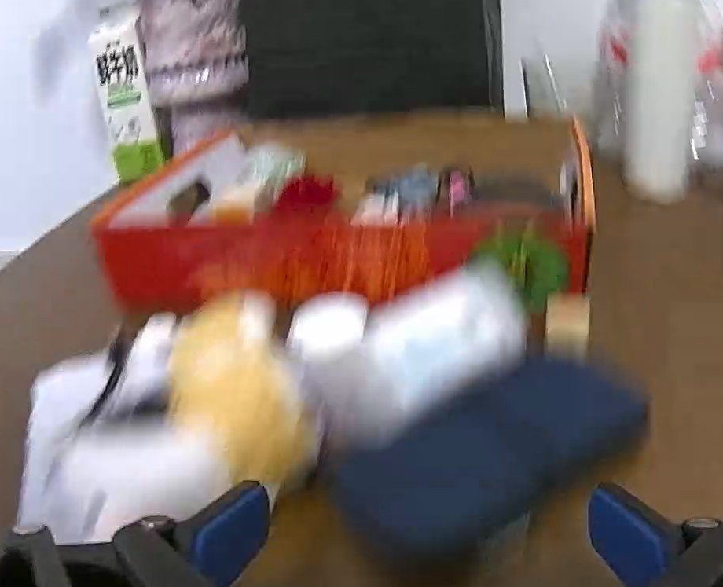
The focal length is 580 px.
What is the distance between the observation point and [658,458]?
8.83 inches

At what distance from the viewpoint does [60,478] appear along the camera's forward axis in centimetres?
21.4

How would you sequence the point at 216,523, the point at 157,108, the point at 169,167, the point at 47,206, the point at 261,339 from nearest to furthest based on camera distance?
the point at 216,523 → the point at 261,339 → the point at 169,167 → the point at 157,108 → the point at 47,206

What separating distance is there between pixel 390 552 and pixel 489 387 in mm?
83

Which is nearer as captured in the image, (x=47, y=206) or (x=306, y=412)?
(x=306, y=412)

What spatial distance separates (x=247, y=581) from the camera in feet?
0.666

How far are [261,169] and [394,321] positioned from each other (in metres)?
0.308

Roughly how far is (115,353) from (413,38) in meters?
0.373

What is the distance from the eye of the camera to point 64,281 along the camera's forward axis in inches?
18.57

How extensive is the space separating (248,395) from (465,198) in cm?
29.1

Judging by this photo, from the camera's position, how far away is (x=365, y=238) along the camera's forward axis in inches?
12.21

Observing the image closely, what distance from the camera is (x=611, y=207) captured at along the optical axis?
455mm

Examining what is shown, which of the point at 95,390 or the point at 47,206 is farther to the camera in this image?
the point at 47,206

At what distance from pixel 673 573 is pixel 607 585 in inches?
5.43

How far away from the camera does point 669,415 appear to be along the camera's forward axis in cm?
24.4

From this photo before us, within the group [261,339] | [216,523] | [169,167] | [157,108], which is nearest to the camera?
[216,523]

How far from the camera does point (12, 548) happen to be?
0.073 m

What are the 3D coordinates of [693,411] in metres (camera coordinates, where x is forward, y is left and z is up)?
(0.244, -0.159, -0.055)

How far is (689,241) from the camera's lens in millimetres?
393

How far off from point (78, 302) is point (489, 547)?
37.0cm

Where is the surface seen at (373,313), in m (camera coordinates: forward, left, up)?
(0.337, -0.007, -0.011)

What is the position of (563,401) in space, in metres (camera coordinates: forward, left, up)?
(0.226, -0.082, -0.044)

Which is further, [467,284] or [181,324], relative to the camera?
[181,324]
